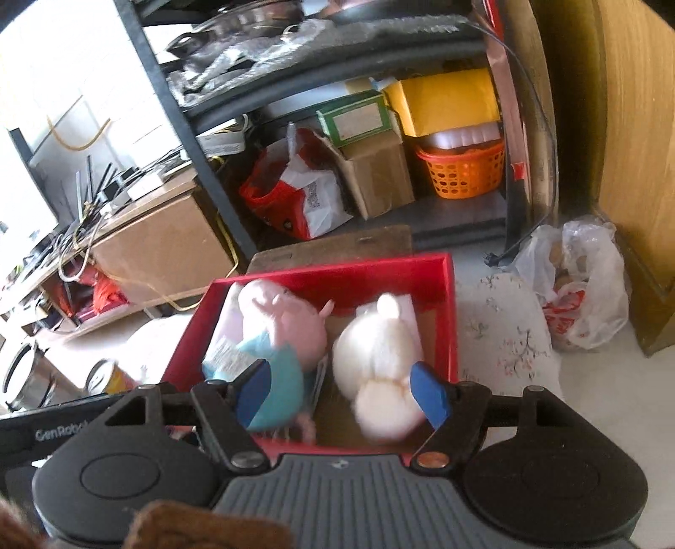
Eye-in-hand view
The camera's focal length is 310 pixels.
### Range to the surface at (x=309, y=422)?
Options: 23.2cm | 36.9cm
23.2cm

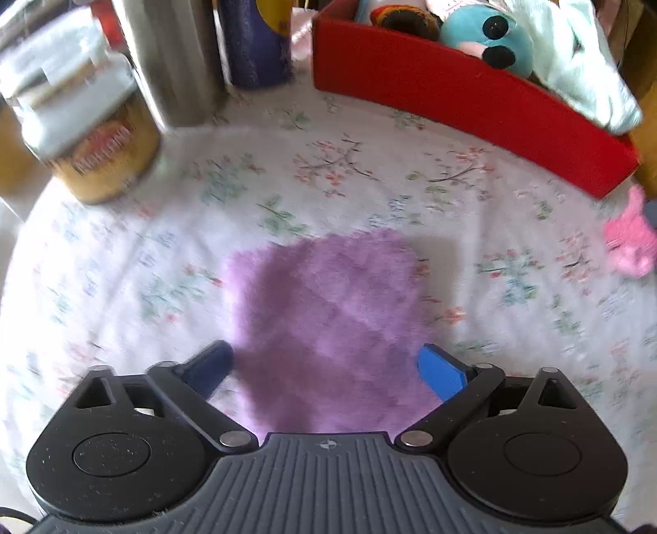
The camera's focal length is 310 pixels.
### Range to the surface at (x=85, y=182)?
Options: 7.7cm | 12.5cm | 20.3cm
12.5cm

